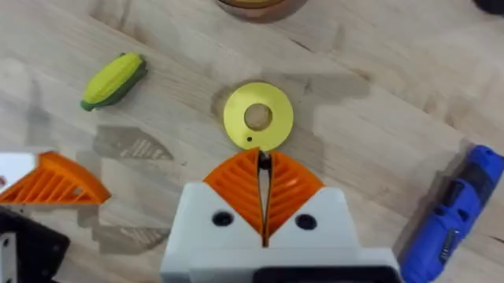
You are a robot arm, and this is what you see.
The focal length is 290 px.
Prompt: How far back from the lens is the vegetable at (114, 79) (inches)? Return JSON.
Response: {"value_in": 13.3}

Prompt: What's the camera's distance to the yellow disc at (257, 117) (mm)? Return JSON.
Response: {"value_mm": 374}

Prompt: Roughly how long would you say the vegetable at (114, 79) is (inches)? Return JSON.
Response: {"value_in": 3.7}

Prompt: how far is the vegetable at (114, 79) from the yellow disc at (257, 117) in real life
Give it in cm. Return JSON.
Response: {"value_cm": 17.7}

